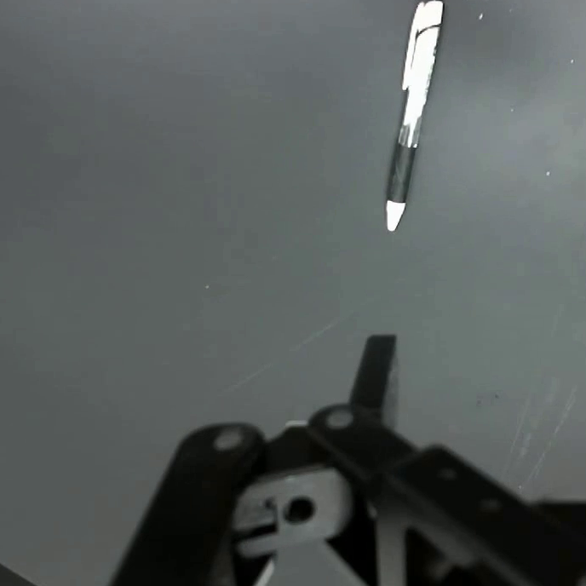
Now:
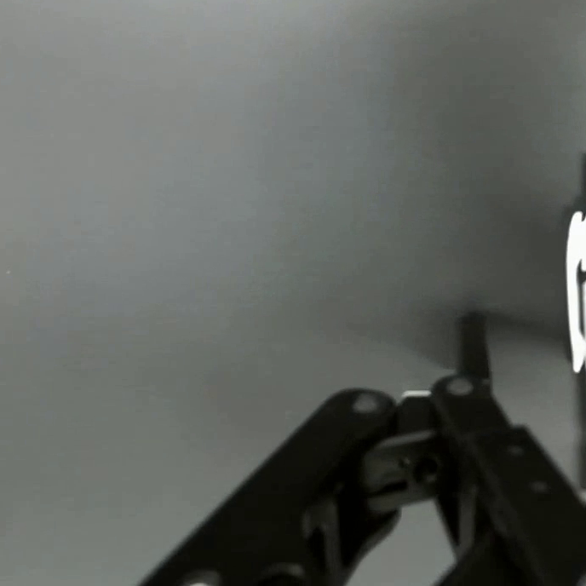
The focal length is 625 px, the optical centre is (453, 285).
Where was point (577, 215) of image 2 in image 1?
[421, 4]
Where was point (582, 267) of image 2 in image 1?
[417, 32]
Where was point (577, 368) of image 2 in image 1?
[404, 88]
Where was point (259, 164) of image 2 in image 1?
out of view
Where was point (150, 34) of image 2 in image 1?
out of view
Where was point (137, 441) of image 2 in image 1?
[154, 66]
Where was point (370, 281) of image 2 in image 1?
[313, 8]
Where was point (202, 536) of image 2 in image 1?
on the gripper
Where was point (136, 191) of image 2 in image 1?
out of view
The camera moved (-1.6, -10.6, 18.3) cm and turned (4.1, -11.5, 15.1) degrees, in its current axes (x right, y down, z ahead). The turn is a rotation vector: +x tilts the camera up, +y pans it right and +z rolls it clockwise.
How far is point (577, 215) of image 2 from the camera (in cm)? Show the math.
In image 1: (421, 4)
Lens distortion: small
Without the rotation = (421, 4) rotated by (-4.1, 11.5, -15.1) degrees = (480, 57)
Disparity in y = 57 - 215 = -158 px
Pixels from centre = 57 - 285 = -228 px
Depth = (focal length · move down - pixels from centre · move ahead) / disparity = (625 · (-10.6) - (-228) · 18.3) / (-158) = (-6625 - (-4172.4)) / (-158) = -2452.6 / (-158) = 15.5 cm
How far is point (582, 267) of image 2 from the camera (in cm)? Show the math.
In image 1: (417, 32)
Lens distortion: small
Without the rotation = (417, 32) rotated by (-4.1, 11.5, -15.1) degrees = (483, 84)
Disparity in y = 84 - 267 = -183 px
Pixels from centre = 84 - 285 = -201 px
Depth = (focal length · move down - pixels from centre · move ahead) / disparity = (625 · (-10.6) - (-201) · 18.3) / (-183) = (-6625 - (-3678.3)) / (-183) = -2946.7 / (-183) = 16.1 cm
